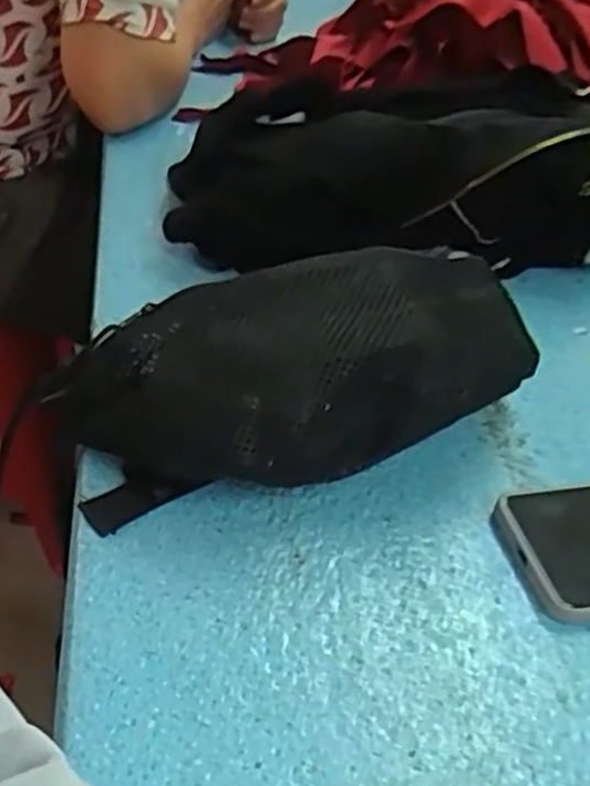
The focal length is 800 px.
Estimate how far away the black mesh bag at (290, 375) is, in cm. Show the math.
Opposite edges: (61, 430), (523, 322)
True span ≈ 25.4 cm
Span in the image = √((523 − 61)² + (430 − 322)²) = 474 px
Depth = focal length × true span / span in the image = 800 × 25.4 / 474 = 42.9 cm
